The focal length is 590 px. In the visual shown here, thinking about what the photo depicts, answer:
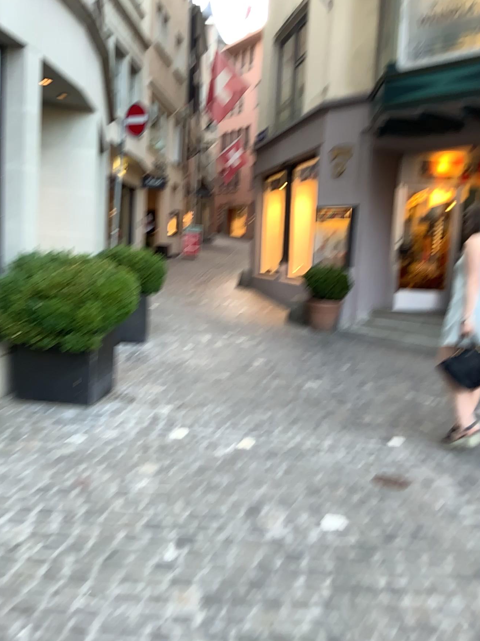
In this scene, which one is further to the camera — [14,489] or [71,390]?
[71,390]

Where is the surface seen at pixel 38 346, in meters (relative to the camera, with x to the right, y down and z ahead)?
(-1.45, 0.18, 4.20)

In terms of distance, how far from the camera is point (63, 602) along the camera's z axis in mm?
2116

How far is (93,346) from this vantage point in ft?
14.1

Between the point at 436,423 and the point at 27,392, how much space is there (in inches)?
117

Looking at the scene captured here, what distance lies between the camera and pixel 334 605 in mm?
2282

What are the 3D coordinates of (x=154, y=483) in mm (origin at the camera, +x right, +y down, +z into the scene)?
(-464, 887, 3184)

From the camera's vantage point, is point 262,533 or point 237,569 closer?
point 237,569

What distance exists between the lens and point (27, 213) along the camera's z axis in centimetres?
464

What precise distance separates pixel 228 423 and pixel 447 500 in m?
1.68

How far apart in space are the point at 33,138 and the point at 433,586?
13.7 ft

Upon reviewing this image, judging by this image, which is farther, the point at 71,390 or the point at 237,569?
the point at 71,390

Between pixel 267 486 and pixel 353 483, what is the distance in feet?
1.64

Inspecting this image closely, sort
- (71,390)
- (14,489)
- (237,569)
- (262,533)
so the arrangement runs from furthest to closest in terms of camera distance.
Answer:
(71,390)
(14,489)
(262,533)
(237,569)

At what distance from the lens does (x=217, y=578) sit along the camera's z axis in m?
2.39

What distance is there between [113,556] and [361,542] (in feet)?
3.79

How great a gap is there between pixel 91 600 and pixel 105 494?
2.84 feet

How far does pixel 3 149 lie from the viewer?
433 cm

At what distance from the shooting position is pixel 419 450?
3787mm

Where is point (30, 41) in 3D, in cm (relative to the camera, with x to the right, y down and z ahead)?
(-164, -217, 452)

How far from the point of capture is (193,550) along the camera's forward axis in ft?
8.45

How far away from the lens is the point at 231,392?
4.90 meters

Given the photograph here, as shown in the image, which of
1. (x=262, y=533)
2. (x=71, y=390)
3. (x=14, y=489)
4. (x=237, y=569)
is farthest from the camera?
(x=71, y=390)
